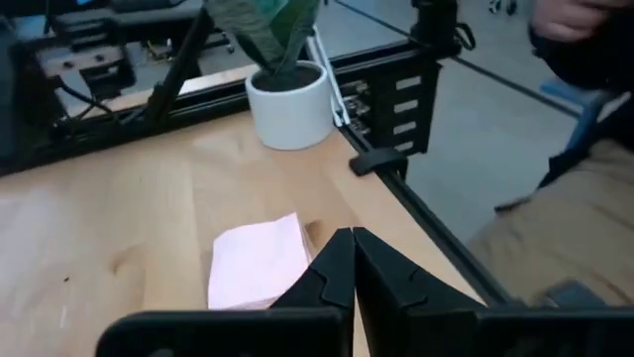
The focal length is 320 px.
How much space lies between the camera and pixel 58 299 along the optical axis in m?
0.26

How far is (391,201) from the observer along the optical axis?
0.30 m

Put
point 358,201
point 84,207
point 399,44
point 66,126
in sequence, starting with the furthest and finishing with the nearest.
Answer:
point 399,44 → point 66,126 → point 84,207 → point 358,201

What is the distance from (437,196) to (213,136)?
1078mm

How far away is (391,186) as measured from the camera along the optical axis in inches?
12.27

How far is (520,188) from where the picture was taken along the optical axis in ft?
4.21

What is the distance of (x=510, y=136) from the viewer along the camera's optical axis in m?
1.55

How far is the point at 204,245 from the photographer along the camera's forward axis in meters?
0.28

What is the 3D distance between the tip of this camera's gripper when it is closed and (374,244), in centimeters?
2.1

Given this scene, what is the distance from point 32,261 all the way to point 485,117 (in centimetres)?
186.8

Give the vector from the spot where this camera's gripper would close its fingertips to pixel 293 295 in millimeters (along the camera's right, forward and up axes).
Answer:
(-15, -47, -3)

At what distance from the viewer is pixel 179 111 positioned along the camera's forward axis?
44.2cm

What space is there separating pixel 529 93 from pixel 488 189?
913 mm

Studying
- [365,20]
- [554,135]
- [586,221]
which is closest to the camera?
[586,221]

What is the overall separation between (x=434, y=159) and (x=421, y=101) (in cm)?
99.2

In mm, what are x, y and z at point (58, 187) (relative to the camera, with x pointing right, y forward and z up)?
(-304, 370, -7)

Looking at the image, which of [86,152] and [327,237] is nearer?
[327,237]

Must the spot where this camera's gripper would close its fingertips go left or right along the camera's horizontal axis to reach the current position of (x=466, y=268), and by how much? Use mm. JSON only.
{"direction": "right", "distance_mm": 99}

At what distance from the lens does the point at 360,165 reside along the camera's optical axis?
0.34 meters

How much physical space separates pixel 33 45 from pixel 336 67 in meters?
0.38

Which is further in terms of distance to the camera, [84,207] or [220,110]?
[220,110]

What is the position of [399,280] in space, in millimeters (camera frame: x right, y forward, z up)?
(17, 68, -21)

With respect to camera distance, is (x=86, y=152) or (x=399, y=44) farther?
(x=399, y=44)

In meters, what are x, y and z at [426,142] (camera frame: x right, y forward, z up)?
(0.204, 0.611, 0.075)

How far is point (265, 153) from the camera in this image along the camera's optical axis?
1.241 feet

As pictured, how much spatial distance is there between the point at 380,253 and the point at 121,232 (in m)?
0.30

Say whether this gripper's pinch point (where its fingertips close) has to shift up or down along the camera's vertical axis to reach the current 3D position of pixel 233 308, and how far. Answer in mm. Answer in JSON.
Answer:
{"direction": "down", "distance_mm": 70}
